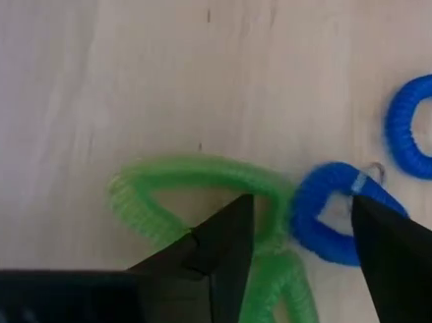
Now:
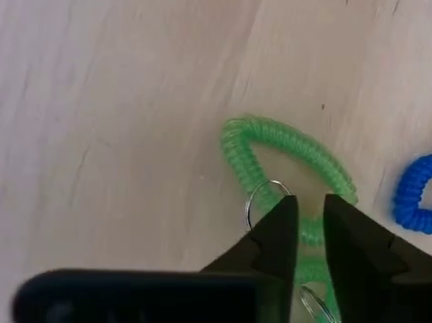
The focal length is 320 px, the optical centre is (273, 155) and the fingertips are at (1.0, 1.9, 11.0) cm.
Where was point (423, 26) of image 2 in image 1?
[311, 33]
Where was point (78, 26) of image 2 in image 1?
out of view
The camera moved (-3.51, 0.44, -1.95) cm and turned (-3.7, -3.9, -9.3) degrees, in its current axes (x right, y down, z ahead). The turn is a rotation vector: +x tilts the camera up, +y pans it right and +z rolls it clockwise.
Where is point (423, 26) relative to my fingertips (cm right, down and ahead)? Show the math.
Same point in image 1: (311, 33)
Lens distortion: small
Without the rotation = (311, 33) rotated by (3.7, 3.9, 9.3) degrees = (356, 17)
Parallax in x = 356 - 423 = -67 px
Pixels from centre = 356 - 273 = 83 px
Depth = (focal length · move right - pixels from centre · move ahead) / parallax = (320 · (-3.51) - 83 · (-1.95)) / (-67) = (-1123.2 - (-161.85)) / (-67) = -961.35 / (-67) = 14.3 cm
Right of the camera = (x - centre x) · depth / focal length = (423 - 273) · 14.3 / 320 = 6.7 cm
Down from the camera = (y - centre y) · depth / focal length = (26 - 155) · 14.3 / 320 = -5.8 cm
From the fingertips = (right, down, depth) - fingertips = (6.7, -5.8, 14.3) - (1.0, 1.9, 11.0) = (5.7, -7.7, 3.3) cm
Is that point where the fingertips would close? no
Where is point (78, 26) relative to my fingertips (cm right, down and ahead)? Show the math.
Same point in image 1: out of view, so can't triangulate
Depth by eye ≈ 9.9 cm
Right of the camera = (x - centre x) · depth / focal length = (78 - 273) · 9.9 / 320 = -6.0 cm
Down from the camera = (y - centre y) · depth / focal length = (26 - 155) · 9.9 / 320 = -4.0 cm
From the fingertips = (right, down, depth) - fingertips = (-6.0, -4.0, 9.9) - (1.0, 1.9, 11.0) = (-7.0, -5.9, -1.1) cm
Is that point where the fingertips would close? no
